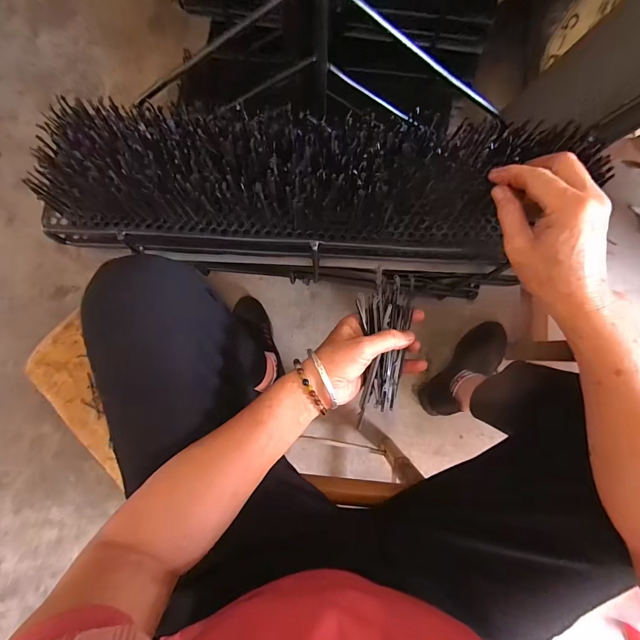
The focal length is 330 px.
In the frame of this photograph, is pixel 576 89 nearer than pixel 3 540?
Yes

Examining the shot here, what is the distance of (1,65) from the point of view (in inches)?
34.81

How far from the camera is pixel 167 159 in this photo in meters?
0.324

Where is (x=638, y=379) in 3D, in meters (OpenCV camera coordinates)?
(0.232, 0.043, 0.239)

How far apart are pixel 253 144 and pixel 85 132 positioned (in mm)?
176

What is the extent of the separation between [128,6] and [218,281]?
865mm

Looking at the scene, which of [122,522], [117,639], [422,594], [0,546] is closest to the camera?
[117,639]

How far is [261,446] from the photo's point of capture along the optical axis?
0.296 metres

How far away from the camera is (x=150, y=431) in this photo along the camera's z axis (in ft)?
1.055

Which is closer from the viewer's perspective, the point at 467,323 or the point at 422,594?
the point at 422,594

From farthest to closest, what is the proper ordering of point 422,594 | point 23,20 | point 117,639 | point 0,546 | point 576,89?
point 23,20
point 0,546
point 576,89
point 422,594
point 117,639

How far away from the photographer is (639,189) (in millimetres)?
818

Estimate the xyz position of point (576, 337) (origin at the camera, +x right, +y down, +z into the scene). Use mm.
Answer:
(202, 14, 259)

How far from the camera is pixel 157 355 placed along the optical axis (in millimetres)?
319

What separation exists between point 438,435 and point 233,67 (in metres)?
0.956

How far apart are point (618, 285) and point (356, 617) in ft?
2.950

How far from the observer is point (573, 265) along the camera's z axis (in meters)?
0.244

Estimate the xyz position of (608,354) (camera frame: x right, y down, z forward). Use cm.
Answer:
(21.5, 2.6, 24.5)

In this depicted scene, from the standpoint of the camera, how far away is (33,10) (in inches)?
36.16

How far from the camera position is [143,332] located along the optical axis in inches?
12.49

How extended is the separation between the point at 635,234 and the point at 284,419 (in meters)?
1.008

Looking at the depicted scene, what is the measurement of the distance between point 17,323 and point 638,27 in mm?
1263

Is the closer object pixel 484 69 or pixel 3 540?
pixel 3 540
